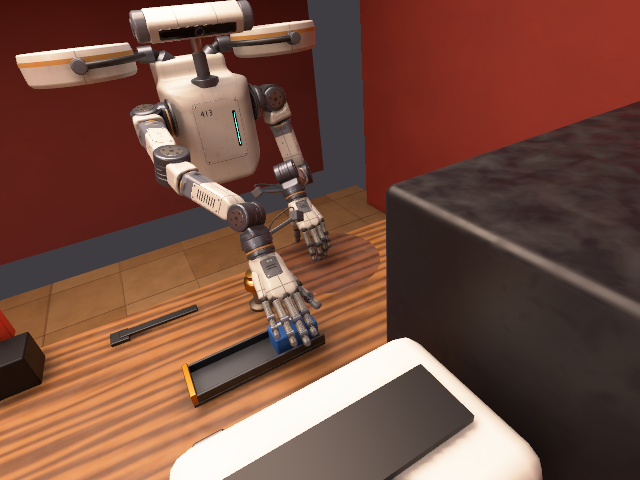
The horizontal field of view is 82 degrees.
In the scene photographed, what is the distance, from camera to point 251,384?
71.7 cm

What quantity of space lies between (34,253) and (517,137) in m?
3.564

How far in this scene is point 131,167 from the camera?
310.6 centimetres

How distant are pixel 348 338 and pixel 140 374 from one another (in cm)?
43.9

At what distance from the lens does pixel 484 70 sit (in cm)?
183.2

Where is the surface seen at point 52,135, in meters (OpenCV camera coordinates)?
(-1.993, -0.779, 2.757)

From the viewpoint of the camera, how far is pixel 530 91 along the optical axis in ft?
5.471

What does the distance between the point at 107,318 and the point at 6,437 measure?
5.722ft

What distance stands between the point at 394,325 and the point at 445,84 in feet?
6.059

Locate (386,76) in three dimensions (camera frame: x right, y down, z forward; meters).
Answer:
(0.445, -1.094, 2.477)

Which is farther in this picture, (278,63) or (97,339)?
(278,63)

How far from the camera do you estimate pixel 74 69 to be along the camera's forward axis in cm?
91.3

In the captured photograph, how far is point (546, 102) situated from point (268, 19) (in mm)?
2445

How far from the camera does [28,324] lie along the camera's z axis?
2.278m

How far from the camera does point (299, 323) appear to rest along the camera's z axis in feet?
2.241

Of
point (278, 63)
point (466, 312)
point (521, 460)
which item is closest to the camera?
point (521, 460)

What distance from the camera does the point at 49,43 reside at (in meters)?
2.538

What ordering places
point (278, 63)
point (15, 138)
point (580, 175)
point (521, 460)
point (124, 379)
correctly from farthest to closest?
1. point (278, 63)
2. point (15, 138)
3. point (124, 379)
4. point (580, 175)
5. point (521, 460)

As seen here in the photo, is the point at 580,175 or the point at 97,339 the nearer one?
the point at 580,175

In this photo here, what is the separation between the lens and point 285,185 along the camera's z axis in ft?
3.380

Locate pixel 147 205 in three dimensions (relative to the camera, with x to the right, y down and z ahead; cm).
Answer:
(-153.7, -30.7, 329.6)

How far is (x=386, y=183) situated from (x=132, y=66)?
82.82 inches
